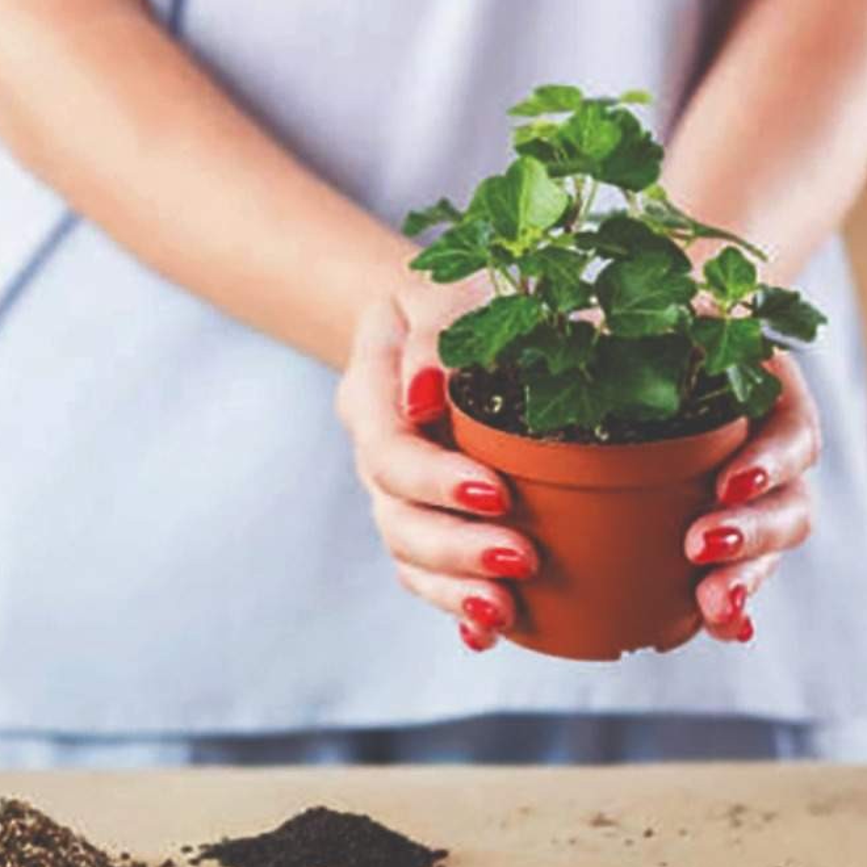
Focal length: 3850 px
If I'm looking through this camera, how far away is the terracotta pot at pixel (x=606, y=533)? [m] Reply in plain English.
In camera coordinates, the terracotta pot at pixel (x=606, y=533) has a depth of 1.535m.
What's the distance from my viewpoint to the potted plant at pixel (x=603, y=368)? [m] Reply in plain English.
The range from the camera to the potted plant at pixel (x=603, y=368) is 1.492m.
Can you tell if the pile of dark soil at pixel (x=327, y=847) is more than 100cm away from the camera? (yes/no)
Yes
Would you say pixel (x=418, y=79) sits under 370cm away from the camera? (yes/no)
Yes
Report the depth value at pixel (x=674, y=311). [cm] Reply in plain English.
In camera coordinates, pixel (x=674, y=311) has a depth of 148.9cm.
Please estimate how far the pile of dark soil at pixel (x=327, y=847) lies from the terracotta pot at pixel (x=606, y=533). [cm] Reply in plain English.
Straight-line distance, the pile of dark soil at pixel (x=327, y=847) to the terracotta pot at pixel (x=606, y=533): 18.8cm.
